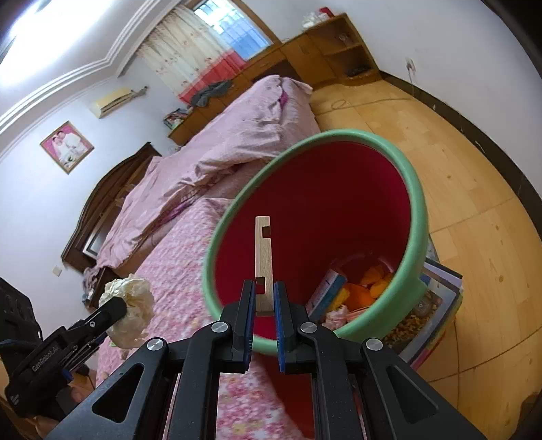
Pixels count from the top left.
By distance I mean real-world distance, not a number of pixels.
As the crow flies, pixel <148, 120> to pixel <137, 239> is 2.74 metres.
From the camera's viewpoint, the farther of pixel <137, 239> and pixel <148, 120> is pixel <148, 120>.
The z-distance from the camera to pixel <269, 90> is 1.25 metres.
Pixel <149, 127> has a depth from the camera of 2.81 metres.
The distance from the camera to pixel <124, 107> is 2.43 metres.
